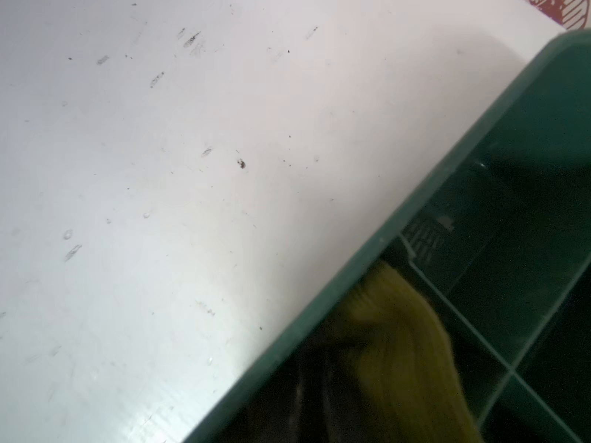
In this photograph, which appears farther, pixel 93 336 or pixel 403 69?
pixel 403 69

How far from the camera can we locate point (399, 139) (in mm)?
170

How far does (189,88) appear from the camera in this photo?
0.18 metres

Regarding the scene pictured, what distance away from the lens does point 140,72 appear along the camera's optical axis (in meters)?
0.18

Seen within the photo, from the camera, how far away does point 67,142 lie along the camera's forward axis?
0.556 feet

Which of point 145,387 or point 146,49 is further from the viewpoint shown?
point 146,49

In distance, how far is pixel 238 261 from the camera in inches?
6.08

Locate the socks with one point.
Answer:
(400, 345)

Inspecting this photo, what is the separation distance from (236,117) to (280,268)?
0.10m

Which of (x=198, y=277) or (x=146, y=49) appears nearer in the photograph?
(x=198, y=277)

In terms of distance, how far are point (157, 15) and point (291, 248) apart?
0.19 meters

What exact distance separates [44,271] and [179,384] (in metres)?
0.10

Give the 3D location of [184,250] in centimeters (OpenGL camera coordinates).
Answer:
(-6.6, -1.6, -15.6)

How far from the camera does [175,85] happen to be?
178mm

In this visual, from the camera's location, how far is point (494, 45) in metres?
0.19

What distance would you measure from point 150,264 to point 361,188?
0.14 m

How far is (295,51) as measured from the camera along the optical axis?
184 millimetres

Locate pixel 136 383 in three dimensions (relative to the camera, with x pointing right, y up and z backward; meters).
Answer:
(-0.086, -0.082, -0.143)
